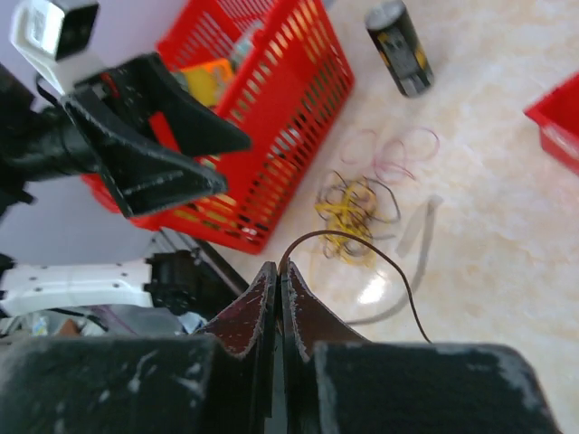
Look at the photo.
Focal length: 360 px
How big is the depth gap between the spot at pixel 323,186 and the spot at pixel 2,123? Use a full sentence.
The range offset of the spot at pixel 323,186 beyond the spot at pixel 2,123 is 343 millimeters.

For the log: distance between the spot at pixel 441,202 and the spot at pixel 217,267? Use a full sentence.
The distance of the spot at pixel 441,202 from the spot at pixel 217,267 is about 415 millimeters.

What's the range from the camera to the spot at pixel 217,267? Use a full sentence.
From the viewpoint of this photo, the spot at pixel 217,267 is 682 millimeters away.

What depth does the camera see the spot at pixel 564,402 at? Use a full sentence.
From the lens, the spot at pixel 564,402 is about 332 millimeters away.

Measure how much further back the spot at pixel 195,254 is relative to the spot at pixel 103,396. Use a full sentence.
The range offset of the spot at pixel 195,254 beyond the spot at pixel 103,396 is 712 millimeters.

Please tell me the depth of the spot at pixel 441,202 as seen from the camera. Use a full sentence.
The depth of the spot at pixel 441,202 is 481 millimeters.

